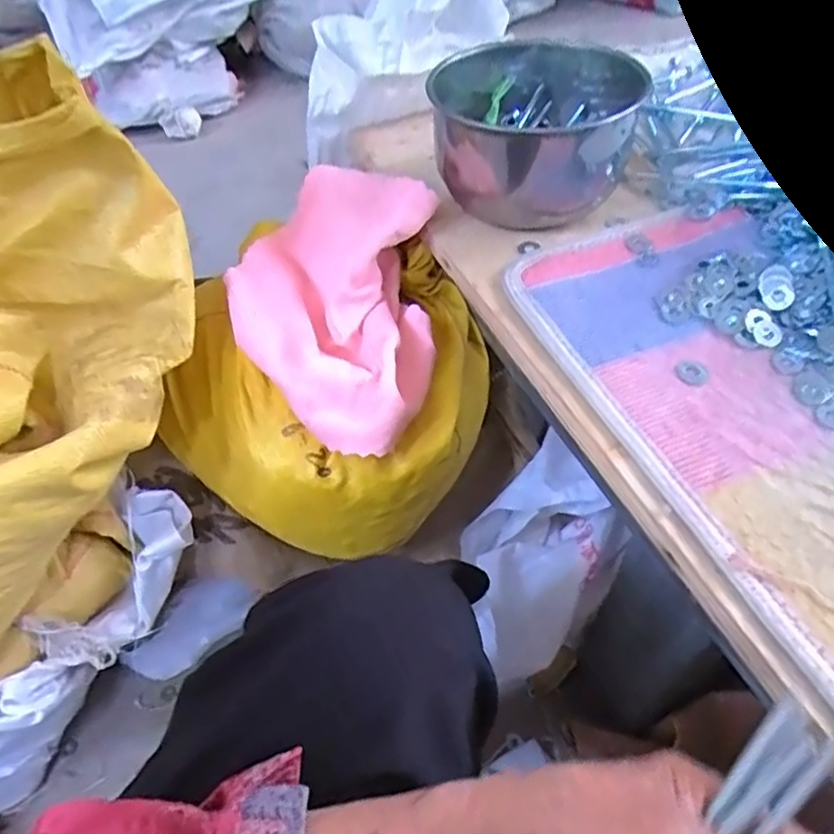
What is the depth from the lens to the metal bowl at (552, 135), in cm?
55.9
